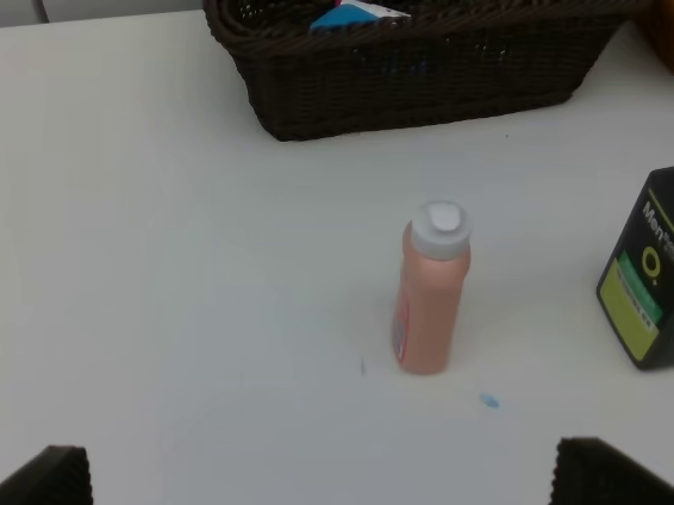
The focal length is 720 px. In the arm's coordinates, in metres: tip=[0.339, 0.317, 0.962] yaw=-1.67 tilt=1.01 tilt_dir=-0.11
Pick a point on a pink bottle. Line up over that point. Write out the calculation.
Pink bottle: at (435, 290)
Going straight down, the gripper lands: below the picture
Gap right in the picture ≈ 0.068 m
Gap up in the picture ≈ 0.157 m
Picture right, in the arm's axes = (cos(yaw), sin(yaw)) = (cos(-1.67), sin(-1.67)) = (-0.099, -0.995)
Picture up, in the arm's axes = (-sin(yaw), cos(yaw)) = (0.995, -0.099)
Move = gap right × picture right + gap up × picture up = 0.068 × (-0.099, -0.995) + 0.157 × (0.995, -0.099) = (0.149, -0.083) m
Goal = tip + move = (0.339, 0.317) + (0.149, -0.083) = (0.488, 0.234) m
Distance to move = √(0.149² + (-0.083)²) = 0.171 m
Lined up to begin with (within 0.02 m)? 0.171 ≥ 0.02, so no
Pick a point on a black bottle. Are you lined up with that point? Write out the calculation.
Black bottle: at (644, 287)
Going straight down, the gripper lands: below the picture
Gap right in the picture ≈ 0.185 m
Gap up in the picture ≈ 0.176 m
Picture right, in the arm's axes = (cos(yaw), sin(yaw)) = (cos(-1.67), sin(-1.67)) = (-0.099, -0.995)
Picture up, in the arm's axes = (-sin(yaw), cos(yaw)) = (0.995, -0.099)
Move = gap right × picture right + gap up × picture up = 0.185 × (-0.099, -0.995) + 0.176 × (0.995, -0.099) = (0.157, -0.201) m
Goal = tip + move = (0.339, 0.317) + (0.157, -0.201) = (0.496, 0.116) m
Distance to move = √(0.157² + (-0.201)²) = 0.255 m
Lined up (within 0.02 m)? 0.255 ≥ 0.02, so no
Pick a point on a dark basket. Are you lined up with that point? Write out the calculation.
Dark basket: at (412, 83)
Going straight down, the gripper lands: below the picture
Gap right in the picture ≈ 0.083 m
Gap up in the picture ≈ 0.361 m
Picture right, in the arm's axes = (cos(yaw), sin(yaw)) = (cos(-1.67), sin(-1.67)) = (-0.099, -0.995)
Picture up, in the arm's axes = (-sin(yaw), cos(yaw)) = (0.995, -0.099)
Move = gap right × picture right + gap up × picture up = 0.083 × (-0.099, -0.995) + 0.361 × (0.995, -0.099) = (0.351, -0.118) m
Goal = tip + move = (0.339, 0.317) + (0.351, -0.118) = (0.690, 0.199) m
Distance to move = √(0.351² + (-0.118)²) = 0.370 m
Lined up (within 0.02 m)? 0.370 ≥ 0.02, so no
